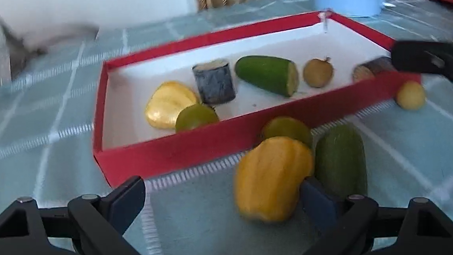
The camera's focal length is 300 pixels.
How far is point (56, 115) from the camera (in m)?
0.314
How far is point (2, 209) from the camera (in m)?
0.187
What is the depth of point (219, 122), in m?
0.202
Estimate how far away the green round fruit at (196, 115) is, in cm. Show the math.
Actual size ≈ 3.0 cm
Edges: (176, 122), (214, 110)
Apparent size = √((214 - 176)² + (122 - 110)²) = 40 px
Distance from the camera = focal length × actual size / apparent size = 300 × 3.0 / 40 = 22.5 cm
